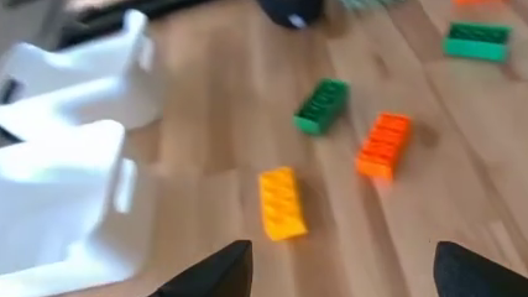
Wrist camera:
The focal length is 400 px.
[request] If this image were rotated 180 degrees, on which side of the orange-yellow brick at (282, 218) would the red-orange studded block at (381, 150) be, left or right?
[reply] left
[request] Which is safer from a crop that removes the top part of the photo, the orange-yellow brick at (282, 218) or the red-orange studded block at (381, 150)?
[reply] the orange-yellow brick
